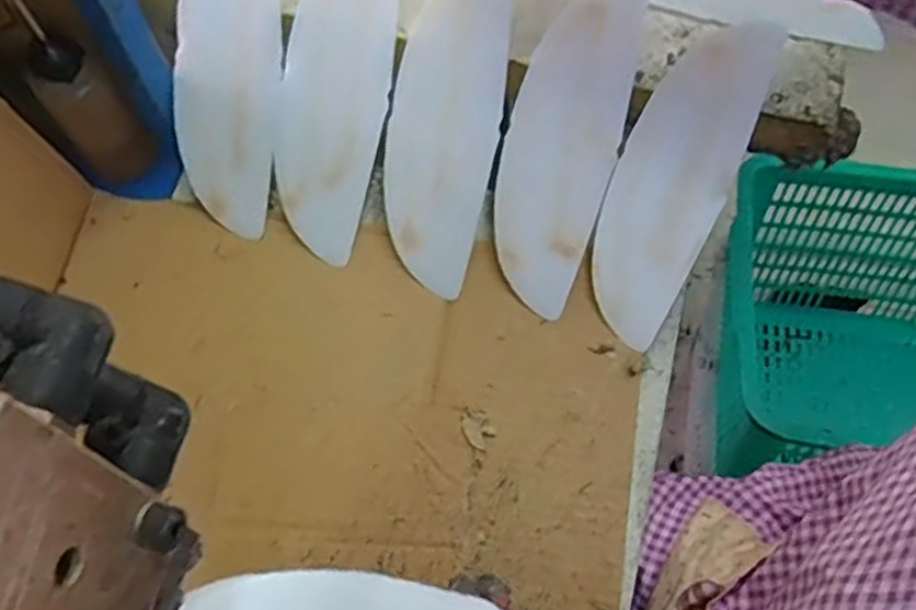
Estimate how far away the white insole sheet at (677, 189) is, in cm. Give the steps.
Edge pixels: (765, 24), (620, 342)
Actual size ~ 22.7 cm
Size in pixels = sqrt((765 - 620)**2 + (342 - 24)**2) = 349 px
Focal length ~ 790 px
Distance from the camera = focal length * actual size / size in pixels = 790 * 22.7 / 349 = 51.4 cm
